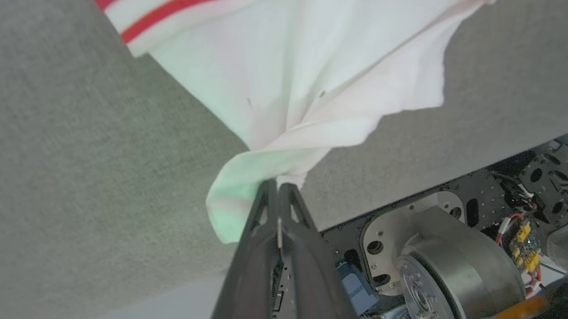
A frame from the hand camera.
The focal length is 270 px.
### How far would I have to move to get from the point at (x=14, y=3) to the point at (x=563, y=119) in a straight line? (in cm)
approx 30.3 cm

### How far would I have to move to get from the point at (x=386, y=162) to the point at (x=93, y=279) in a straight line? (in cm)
approx 19.0 cm

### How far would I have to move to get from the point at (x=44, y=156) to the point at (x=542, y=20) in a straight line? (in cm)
approx 26.6 cm

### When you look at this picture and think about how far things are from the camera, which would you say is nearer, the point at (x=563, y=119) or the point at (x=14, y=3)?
That would be the point at (x=14, y=3).

